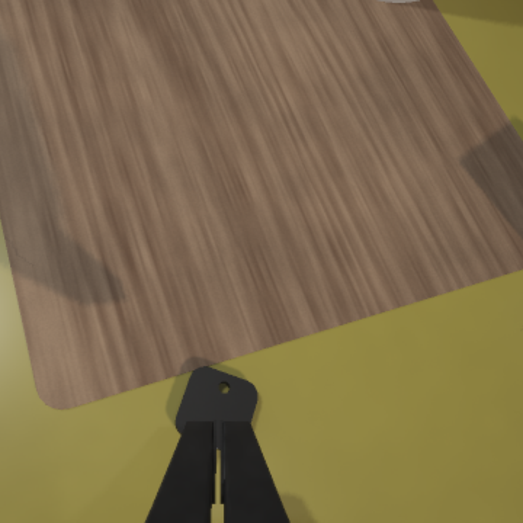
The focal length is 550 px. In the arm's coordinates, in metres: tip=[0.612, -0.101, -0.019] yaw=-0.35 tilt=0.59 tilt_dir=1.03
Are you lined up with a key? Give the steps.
Key: at (214, 401)
Where the gripper would land: (204, 442)
Error right in the picture ≈ 0.003 m
Error up in the picture ≈ 0.013 m
Picture right, in the arm's axes = (cos(yaw), sin(yaw)) = (cos(-0.35), sin(-0.35)) = (0.939, -0.343)
Picture up, in the arm's axes = (-sin(yaw), cos(yaw)) = (0.343, 0.939)
Move = error right · picture right + error up · picture up = 0.003 · (0.939, -0.343) + 0.013 · (0.343, 0.939) = (0.007, 0.011) m
Target = tip + move = (0.612, -0.101) + (0.007, 0.011) = (0.619, -0.090) m
Distance to move = √(0.007² + 0.011²) = 0.013 m
Lined up (within 0.02 m)? 0.013 < 0.02, so yes
